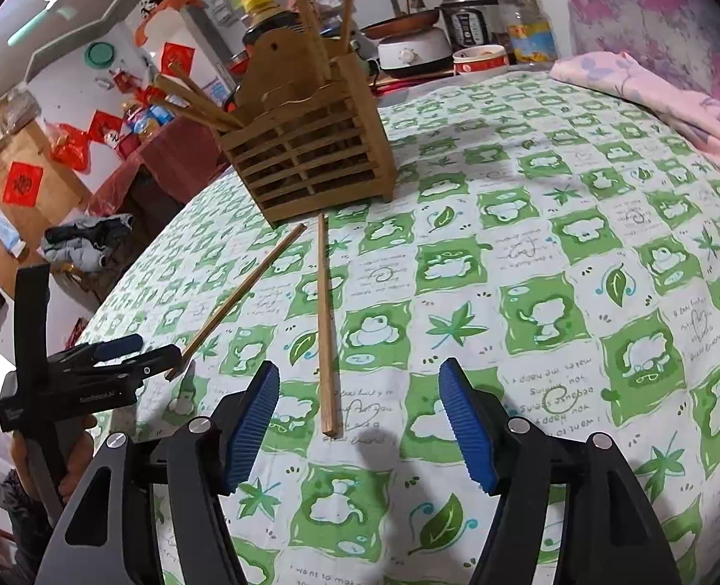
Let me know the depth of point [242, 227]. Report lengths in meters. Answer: It's 0.364m away.
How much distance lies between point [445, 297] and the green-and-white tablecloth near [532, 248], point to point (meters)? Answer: About 0.064m apart.
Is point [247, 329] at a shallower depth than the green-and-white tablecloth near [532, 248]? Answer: Nope
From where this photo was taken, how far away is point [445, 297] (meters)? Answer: Approximately 0.167m.
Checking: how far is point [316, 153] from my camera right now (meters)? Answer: It's 0.251m away.
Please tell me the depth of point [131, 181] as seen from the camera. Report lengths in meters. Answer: It's about 1.361m away.
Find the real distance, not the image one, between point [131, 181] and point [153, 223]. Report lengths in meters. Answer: Close to 0.717m.
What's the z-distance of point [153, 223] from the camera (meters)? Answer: Looks like 2.004m.
